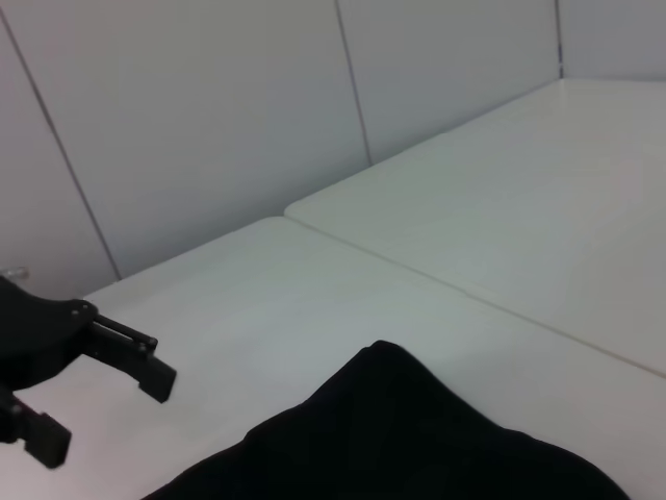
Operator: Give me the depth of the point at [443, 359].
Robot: 18.8 inches
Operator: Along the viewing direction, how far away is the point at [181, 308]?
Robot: 25.6 inches
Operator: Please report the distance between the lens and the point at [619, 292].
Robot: 19.9 inches
